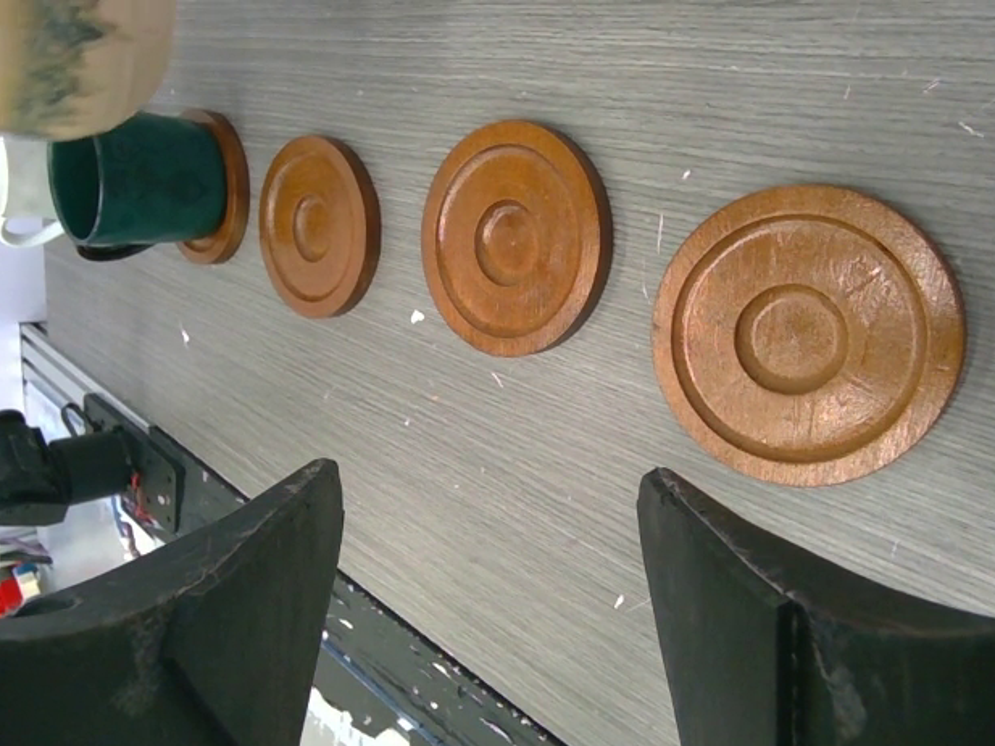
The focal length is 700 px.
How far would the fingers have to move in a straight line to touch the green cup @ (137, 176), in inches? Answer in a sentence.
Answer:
The gap between the jaw tips and the green cup @ (137, 176) is about 16 in.
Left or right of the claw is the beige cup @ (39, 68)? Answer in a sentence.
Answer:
To grasp the beige cup @ (39, 68), the jaws have to slide left.
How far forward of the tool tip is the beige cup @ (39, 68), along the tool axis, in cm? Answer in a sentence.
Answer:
Ignoring sideways offset, the beige cup @ (39, 68) is ahead of the fingertips along the gripper's pointing direction by 15 cm.
